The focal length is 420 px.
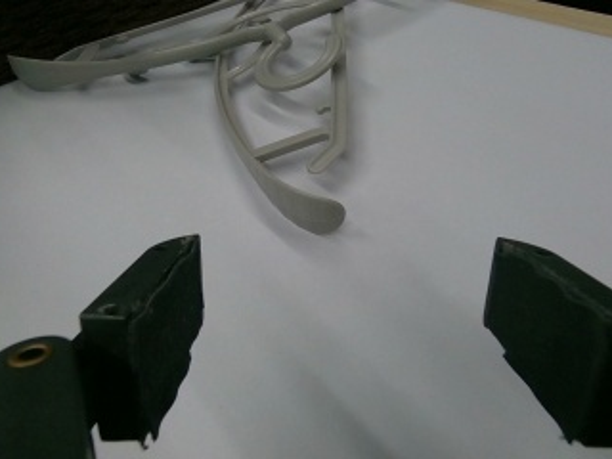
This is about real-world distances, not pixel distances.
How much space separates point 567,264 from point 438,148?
0.182 meters

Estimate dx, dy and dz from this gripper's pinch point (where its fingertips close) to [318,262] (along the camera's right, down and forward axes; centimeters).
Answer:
(-0.2, 1.0, 9.3)

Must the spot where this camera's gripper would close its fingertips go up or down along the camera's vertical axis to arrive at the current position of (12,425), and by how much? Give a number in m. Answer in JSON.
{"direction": "down", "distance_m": 0.017}

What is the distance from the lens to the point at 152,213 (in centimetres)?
24.1

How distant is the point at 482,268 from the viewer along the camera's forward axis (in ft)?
0.638

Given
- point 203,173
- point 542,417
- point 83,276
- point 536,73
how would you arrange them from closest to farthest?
point 542,417, point 83,276, point 203,173, point 536,73

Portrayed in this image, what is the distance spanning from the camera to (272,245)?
216 millimetres

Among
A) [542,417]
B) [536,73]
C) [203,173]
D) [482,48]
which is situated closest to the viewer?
[542,417]

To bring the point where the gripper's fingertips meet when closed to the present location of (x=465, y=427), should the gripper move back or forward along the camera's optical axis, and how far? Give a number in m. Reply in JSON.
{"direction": "forward", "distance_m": 0.038}

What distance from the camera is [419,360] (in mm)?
169

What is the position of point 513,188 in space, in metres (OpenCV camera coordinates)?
(0.113, -0.022, 0.227)

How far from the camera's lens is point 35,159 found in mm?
291

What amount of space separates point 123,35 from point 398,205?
1.110ft

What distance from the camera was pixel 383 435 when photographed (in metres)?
0.151

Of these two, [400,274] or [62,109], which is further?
[62,109]

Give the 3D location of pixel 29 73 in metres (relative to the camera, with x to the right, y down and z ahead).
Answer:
(-0.236, -0.133, 0.351)

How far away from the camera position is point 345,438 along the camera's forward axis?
152mm

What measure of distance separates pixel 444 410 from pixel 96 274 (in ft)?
0.581

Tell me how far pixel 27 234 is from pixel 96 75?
169mm

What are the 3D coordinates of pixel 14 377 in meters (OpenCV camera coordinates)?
(-0.042, 0.021, 0.059)

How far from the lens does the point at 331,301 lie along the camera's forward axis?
0.191m

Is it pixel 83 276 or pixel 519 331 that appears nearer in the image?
pixel 519 331

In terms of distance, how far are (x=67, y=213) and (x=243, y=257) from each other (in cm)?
12.1

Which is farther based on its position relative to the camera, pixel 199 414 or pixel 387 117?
pixel 387 117

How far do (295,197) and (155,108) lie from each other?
17.0 centimetres

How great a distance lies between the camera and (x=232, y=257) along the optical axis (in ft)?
0.700

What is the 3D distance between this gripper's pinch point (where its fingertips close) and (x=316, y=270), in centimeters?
9.1
